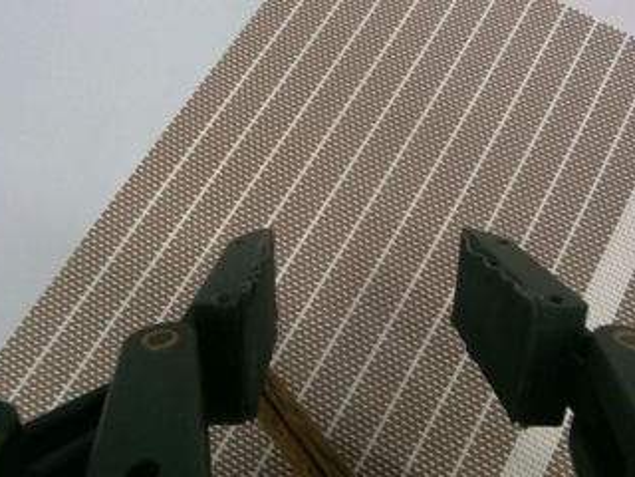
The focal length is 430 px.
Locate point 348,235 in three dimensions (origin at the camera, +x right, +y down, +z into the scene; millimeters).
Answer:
(10, -1, 144)

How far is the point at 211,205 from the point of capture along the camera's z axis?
14.8 cm

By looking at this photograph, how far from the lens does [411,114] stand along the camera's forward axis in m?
0.154

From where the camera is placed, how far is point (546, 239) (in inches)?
5.63

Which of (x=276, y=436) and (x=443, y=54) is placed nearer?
(x=276, y=436)

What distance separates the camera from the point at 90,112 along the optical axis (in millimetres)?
156

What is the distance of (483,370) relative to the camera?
0.282 ft

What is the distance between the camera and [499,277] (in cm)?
8.0

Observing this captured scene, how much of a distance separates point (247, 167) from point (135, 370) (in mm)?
99

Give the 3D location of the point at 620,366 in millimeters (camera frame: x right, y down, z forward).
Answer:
(43, 18, 59)

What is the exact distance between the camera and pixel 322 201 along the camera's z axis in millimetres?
147

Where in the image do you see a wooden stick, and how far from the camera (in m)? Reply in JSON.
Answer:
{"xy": [300, 442], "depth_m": 0.115}

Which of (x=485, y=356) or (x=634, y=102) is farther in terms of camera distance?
(x=634, y=102)

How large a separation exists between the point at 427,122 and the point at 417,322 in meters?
0.071

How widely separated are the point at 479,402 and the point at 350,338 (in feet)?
0.145

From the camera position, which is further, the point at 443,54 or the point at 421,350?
the point at 443,54

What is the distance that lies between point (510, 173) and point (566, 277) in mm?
39

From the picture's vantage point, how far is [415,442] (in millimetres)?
129
